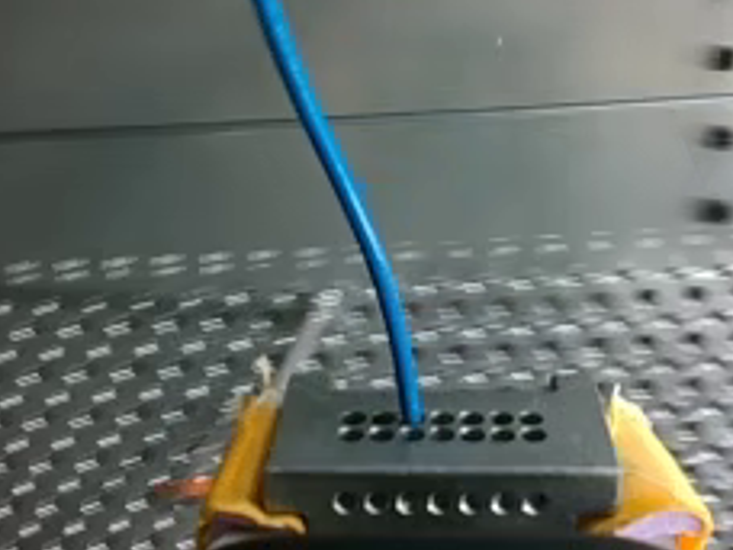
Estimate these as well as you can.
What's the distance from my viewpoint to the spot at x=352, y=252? around 40.2 cm
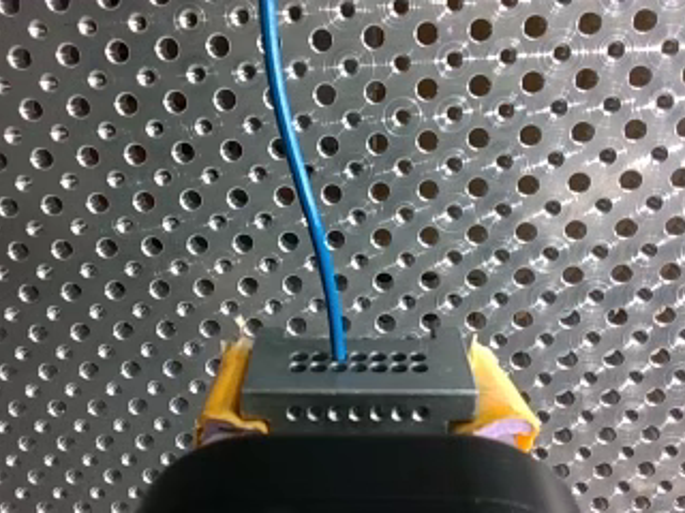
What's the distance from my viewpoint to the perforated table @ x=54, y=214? around 28.1 cm
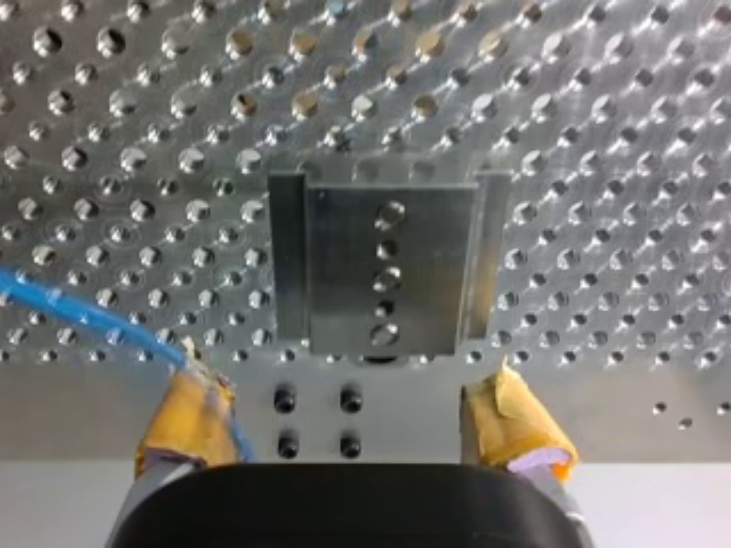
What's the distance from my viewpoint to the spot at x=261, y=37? around 21.9 cm
